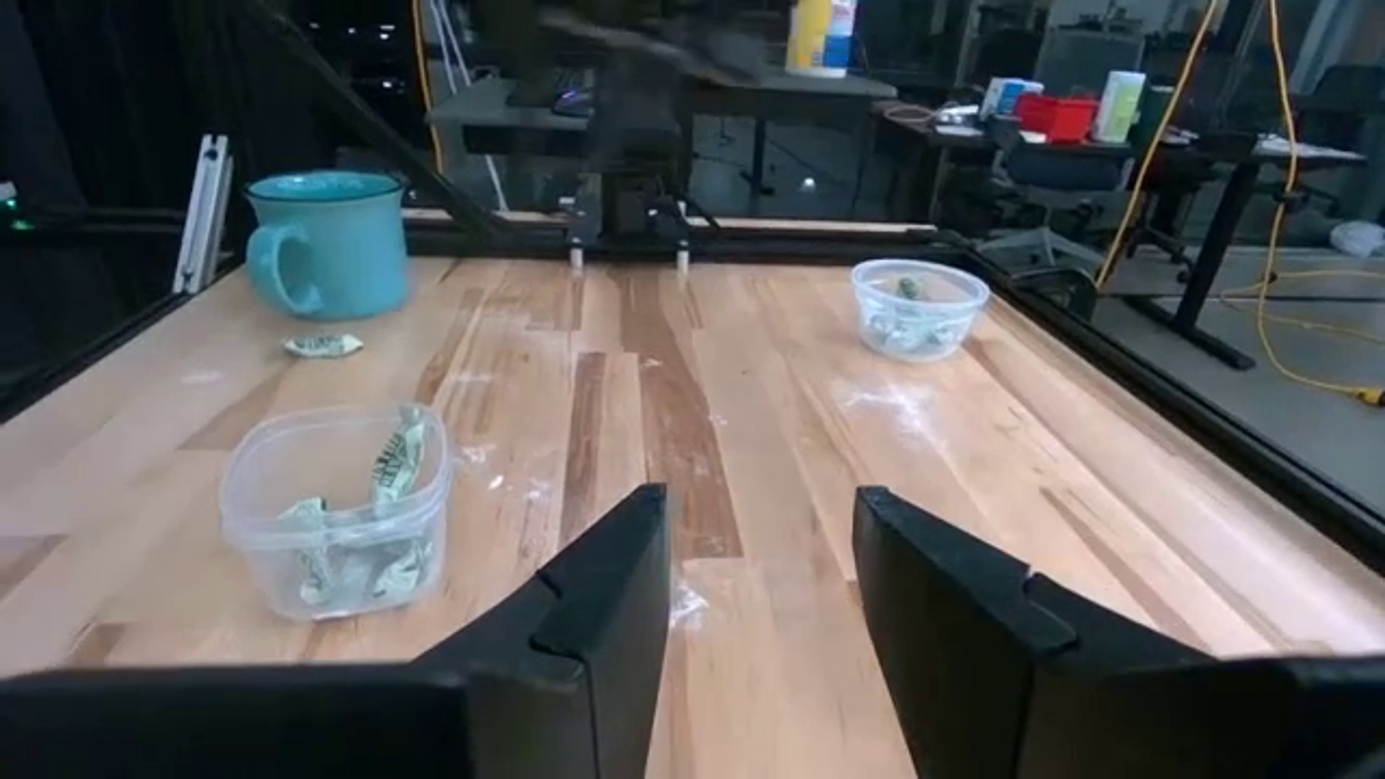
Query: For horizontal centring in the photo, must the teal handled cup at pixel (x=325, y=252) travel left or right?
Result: right
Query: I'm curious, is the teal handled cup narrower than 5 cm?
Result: no
